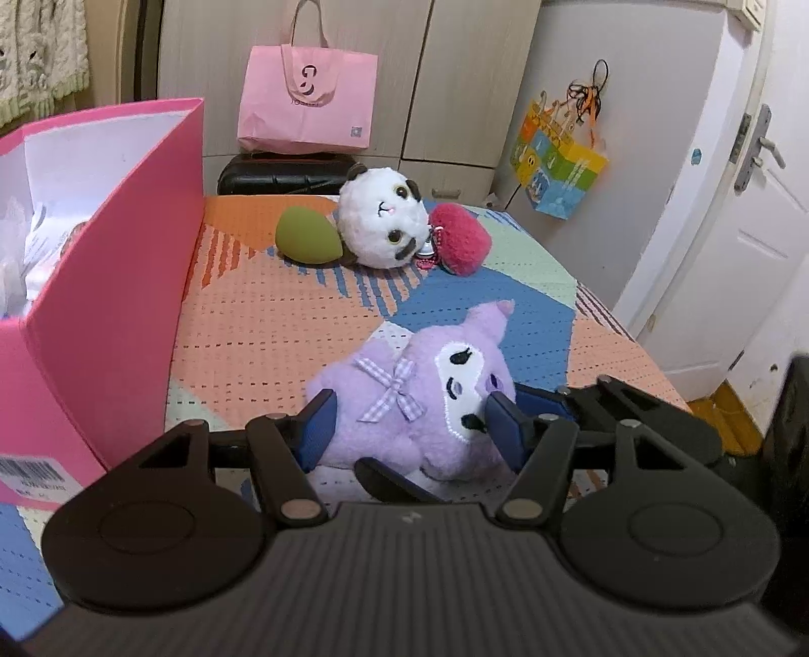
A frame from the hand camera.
Query: Rotate this image 180 degrees: would the white panda plush at 380,208 then appear lower than the purple plush at 411,411?
Result: yes
Query: Which side should I shove the tall pink box at 85,363 from, right or left, so it slides out of the frame across the more distant side edge?
Result: left
Query: Left or right: which direction should I push the tall pink box at 85,363 to widen its gap from the photo's centre line?
Result: left
